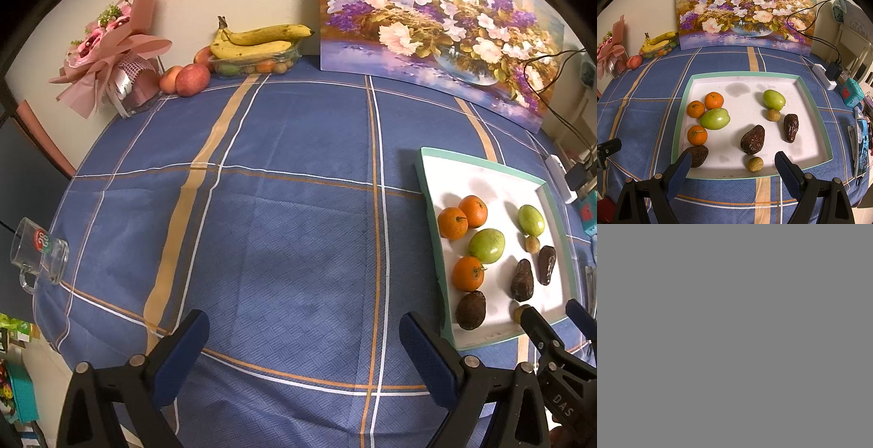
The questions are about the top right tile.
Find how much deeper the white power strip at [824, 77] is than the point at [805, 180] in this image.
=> 24.4cm
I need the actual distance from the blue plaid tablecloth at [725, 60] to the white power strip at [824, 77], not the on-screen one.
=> 35.2cm
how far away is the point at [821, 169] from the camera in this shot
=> 16.4cm
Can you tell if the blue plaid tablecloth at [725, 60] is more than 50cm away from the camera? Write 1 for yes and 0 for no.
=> 0
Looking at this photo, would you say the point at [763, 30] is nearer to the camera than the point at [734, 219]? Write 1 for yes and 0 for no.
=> 0
